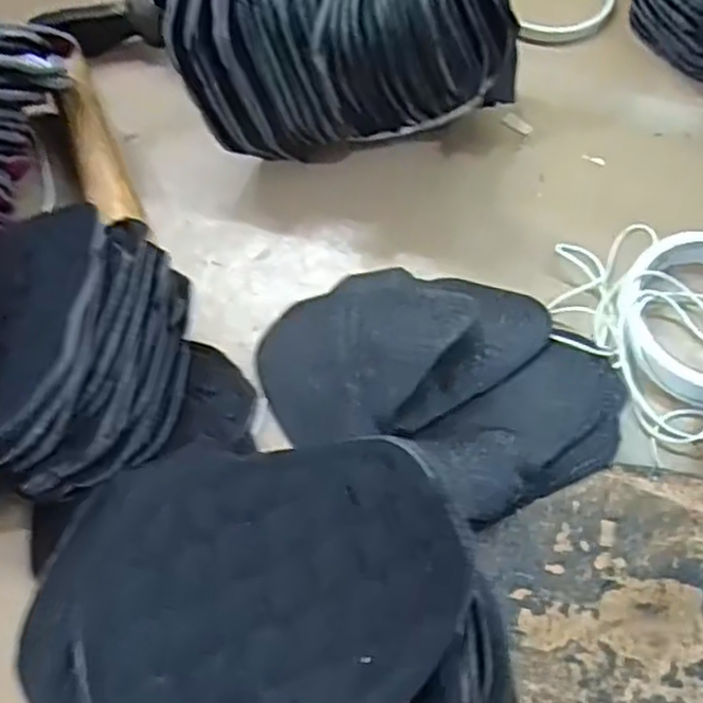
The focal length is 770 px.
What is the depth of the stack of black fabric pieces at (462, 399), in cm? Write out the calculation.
Endpoints: (283, 312), (612, 462)
Real span: about 15.9 cm
Span in pixels = sqrt((612 - 283)^2 + (462 - 312)^2) = 362 px
Depth = focal length * real span / span in pixels = 770 * 15.9 / 362 = 33.8 cm
